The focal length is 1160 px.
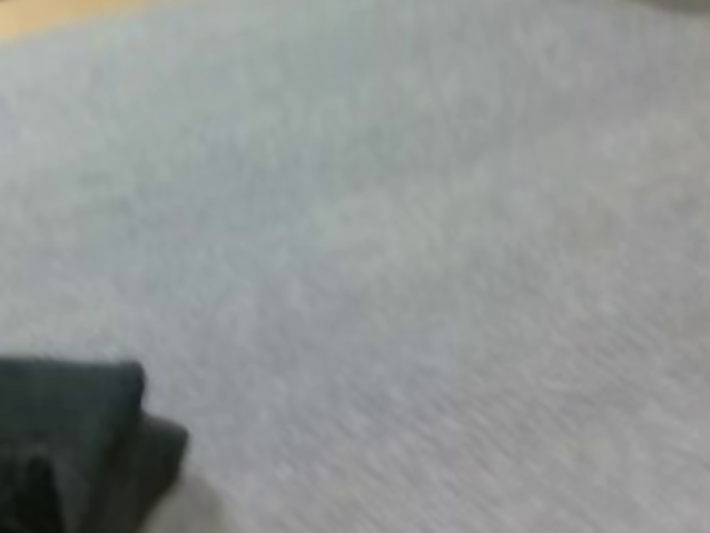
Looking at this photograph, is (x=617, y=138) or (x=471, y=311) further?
(x=617, y=138)

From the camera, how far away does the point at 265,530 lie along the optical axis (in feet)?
1.487

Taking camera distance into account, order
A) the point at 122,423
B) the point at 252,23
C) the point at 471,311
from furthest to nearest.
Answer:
the point at 252,23 > the point at 471,311 > the point at 122,423

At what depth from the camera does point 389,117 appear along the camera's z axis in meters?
0.636

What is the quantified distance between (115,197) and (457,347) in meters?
0.213

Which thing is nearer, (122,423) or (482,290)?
(122,423)

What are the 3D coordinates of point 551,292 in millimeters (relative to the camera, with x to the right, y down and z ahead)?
(89, 12, 529)

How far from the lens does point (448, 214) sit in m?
0.574

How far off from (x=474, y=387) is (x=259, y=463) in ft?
0.314

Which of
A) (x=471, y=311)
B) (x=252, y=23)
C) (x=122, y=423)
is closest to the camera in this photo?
(x=122, y=423)

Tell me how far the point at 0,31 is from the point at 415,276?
36.3 cm

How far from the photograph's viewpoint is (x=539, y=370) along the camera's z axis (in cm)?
49.6

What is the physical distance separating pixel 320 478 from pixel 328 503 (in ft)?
0.041

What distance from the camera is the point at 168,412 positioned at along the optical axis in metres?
0.502

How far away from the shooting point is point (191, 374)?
516 millimetres

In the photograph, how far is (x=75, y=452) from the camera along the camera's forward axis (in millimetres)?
425

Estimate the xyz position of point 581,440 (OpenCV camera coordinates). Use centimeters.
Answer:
(9.1, 7.0, 46.8)

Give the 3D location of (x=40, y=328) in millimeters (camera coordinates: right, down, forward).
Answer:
(-147, 29, 547)

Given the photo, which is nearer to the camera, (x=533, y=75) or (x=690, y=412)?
(x=690, y=412)

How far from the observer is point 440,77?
2.157 feet

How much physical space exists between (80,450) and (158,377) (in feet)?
0.310

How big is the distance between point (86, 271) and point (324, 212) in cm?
12.1

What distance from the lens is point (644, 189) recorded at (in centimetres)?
57.2
